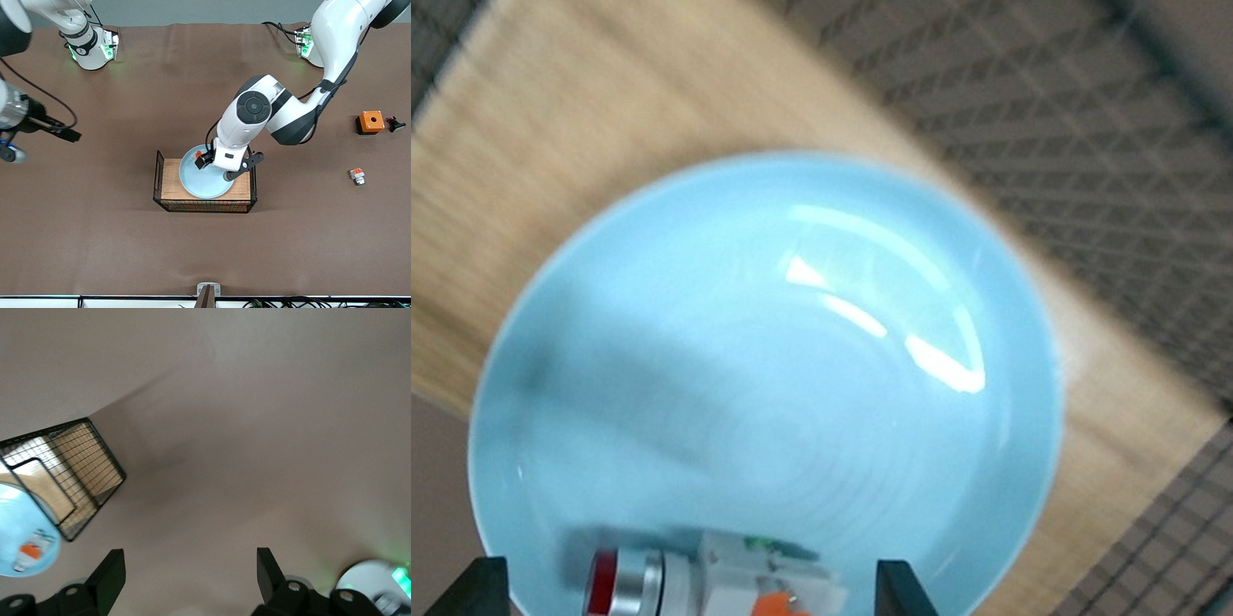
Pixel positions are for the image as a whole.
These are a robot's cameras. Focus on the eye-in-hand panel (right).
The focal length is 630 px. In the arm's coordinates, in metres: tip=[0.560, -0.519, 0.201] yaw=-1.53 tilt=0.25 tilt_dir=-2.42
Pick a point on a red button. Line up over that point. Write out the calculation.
Red button: pixel (703, 602)
Spot straight below the gripper: (676, 498)
Gap right in the image ≈ 0.006 m
Gap up in the image ≈ -0.027 m
Image right, in the arm's axes = (cos(yaw), sin(yaw)) = (cos(-1.53), sin(-1.53)) = (0.041, -0.999)
Image up, in the arm's axes = (-sin(yaw), cos(yaw)) = (0.999, 0.041)
Move = gap right * image right + gap up * image up = 0.006 * (0.041, -0.999) + (-0.027) * (0.999, 0.041) = (-0.027, -0.007) m
Target = tip + move = (0.560, -0.519) + (-0.027, -0.007) = (0.533, -0.526) m
Distance to move = sqrt((-0.027)^2 + (-0.007)^2) = 0.028 m
Lined up before the move (within 0.02 m)? 0.028 >= 0.02, so no
